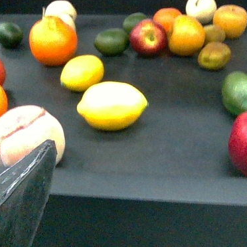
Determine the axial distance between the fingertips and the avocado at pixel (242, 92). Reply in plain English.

Looks like 25.8 cm.

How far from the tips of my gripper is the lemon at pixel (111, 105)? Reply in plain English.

26.0 cm, roughly.

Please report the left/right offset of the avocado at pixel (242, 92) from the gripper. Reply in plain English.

For the avocado at pixel (242, 92): 13.3 cm right.

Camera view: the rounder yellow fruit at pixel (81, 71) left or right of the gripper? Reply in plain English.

From what I can see, left.

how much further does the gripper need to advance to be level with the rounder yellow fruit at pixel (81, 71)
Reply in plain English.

Still 33.5 cm.

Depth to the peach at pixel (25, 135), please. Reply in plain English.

27.0 cm from the camera.

